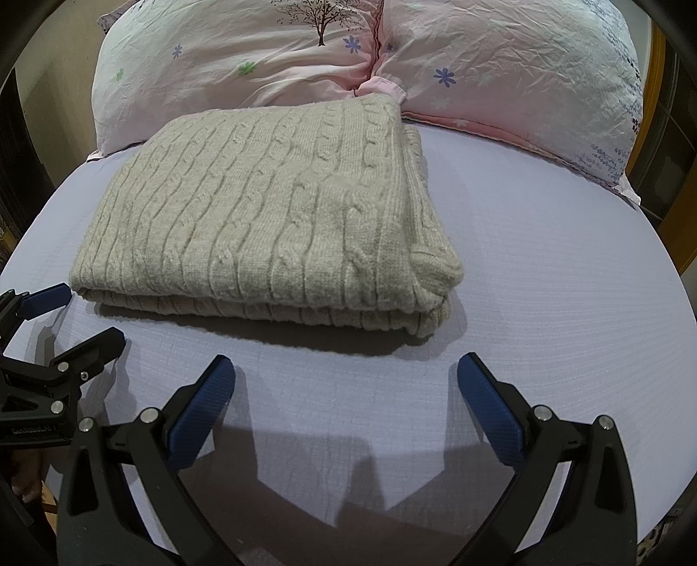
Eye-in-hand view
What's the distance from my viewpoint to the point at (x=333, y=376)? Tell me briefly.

That's 10.8 centimetres.

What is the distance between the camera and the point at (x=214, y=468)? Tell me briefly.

Close to 8.1 centimetres.

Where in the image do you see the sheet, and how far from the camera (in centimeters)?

(x=545, y=270), 14.1 centimetres

